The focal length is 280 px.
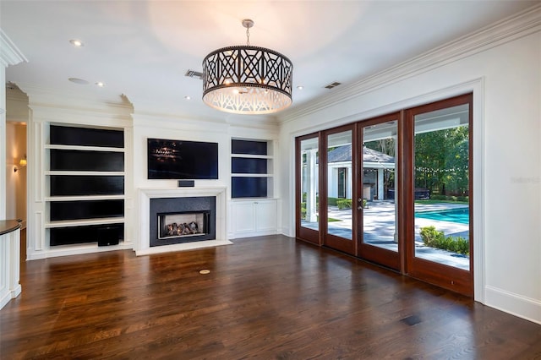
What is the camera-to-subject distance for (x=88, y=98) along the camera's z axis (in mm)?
5180

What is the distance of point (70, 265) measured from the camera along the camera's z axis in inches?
175

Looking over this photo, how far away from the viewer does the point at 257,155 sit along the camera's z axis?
7129 millimetres

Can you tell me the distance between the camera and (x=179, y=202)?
5855 millimetres

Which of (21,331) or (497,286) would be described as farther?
(497,286)

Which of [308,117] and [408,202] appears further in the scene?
[308,117]

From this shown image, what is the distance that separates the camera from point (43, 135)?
4.95m

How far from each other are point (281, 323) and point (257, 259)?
212cm

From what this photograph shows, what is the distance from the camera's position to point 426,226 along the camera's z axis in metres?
3.81

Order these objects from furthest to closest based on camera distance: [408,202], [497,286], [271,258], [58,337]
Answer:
1. [271,258]
2. [408,202]
3. [497,286]
4. [58,337]

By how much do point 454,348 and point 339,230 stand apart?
314 cm

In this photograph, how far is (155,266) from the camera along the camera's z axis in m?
4.40

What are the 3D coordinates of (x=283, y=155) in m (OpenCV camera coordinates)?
(0.33, -0.60, 6.86)

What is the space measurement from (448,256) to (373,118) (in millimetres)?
2297

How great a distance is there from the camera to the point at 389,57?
3611mm

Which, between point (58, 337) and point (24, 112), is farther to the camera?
point (24, 112)

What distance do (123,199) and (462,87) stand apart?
5.94 meters

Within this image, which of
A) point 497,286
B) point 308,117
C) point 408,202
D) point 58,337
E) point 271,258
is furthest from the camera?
point 308,117

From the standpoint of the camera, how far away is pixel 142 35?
3.00 metres

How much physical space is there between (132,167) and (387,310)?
5.11 meters

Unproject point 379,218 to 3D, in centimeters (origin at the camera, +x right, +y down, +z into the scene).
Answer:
(178, 63, 450)

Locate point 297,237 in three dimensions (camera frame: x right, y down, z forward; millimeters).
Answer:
(643, 1356, 6453)

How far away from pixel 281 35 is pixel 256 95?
0.73m
